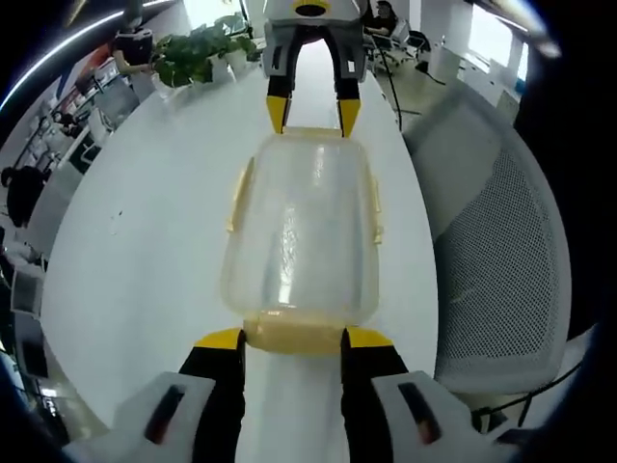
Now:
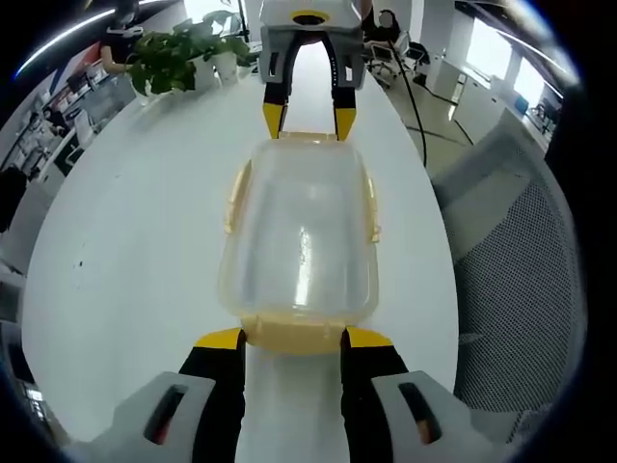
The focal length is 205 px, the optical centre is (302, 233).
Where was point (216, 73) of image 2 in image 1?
[229, 68]
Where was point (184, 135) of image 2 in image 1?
[209, 116]
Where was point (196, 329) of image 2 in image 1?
[224, 230]
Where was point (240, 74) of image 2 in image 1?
[250, 68]
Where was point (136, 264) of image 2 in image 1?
[176, 200]
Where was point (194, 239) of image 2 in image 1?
[225, 176]
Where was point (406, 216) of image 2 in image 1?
[378, 155]
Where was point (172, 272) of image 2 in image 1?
[207, 198]
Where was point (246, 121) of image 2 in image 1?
[258, 103]
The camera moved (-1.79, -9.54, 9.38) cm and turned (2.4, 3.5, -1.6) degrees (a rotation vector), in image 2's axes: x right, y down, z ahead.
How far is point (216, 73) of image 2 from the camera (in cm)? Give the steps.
In image 1: (229, 68)
Lens distortion: too large to triangulate
Estimated depth ≈ 45.2 cm
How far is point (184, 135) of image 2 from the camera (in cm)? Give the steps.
In image 1: (209, 116)
Lens distortion: too large to triangulate
Estimated depth ≈ 34.3 cm
